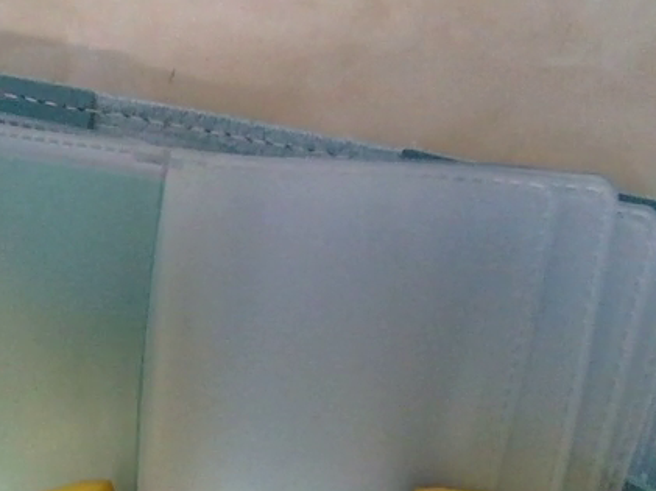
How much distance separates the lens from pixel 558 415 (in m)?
0.079

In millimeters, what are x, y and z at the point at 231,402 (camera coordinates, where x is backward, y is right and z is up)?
(-79, -13, -21)

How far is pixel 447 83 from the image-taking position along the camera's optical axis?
3.40 inches

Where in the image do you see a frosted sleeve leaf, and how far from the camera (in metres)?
(352, 368), 0.078 metres

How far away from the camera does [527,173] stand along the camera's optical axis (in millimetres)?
77

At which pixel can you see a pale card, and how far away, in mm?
(10,321), 89 mm

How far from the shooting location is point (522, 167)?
0.270ft

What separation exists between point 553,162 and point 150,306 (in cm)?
5.8

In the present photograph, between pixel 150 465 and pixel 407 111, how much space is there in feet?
0.202

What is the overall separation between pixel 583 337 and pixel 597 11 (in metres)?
0.042

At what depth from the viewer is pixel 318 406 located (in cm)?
7.9

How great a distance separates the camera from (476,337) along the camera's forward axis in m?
0.078

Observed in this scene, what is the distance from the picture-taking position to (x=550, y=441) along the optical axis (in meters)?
0.079

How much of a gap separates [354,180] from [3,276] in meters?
0.055

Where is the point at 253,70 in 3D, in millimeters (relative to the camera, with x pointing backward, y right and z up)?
(-89, -11, 25)

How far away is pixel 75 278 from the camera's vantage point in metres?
0.086
